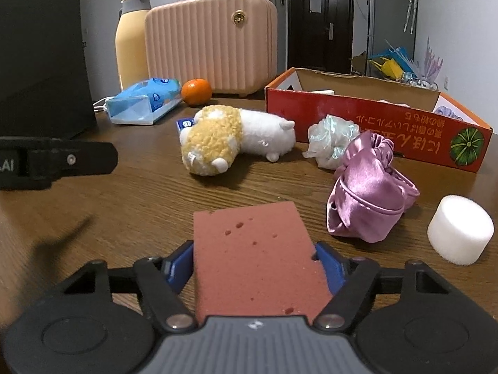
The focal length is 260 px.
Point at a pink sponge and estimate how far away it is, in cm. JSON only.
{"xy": [252, 257], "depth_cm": 12.6}
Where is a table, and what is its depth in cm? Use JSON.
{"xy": [135, 212], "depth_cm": 22.1}
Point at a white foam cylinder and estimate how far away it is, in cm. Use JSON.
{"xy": [461, 234], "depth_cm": 14.7}
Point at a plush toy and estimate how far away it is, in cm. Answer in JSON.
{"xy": [235, 139], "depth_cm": 26.6}
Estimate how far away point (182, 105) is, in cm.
51.8
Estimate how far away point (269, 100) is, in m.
0.321
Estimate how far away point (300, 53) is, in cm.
429.6
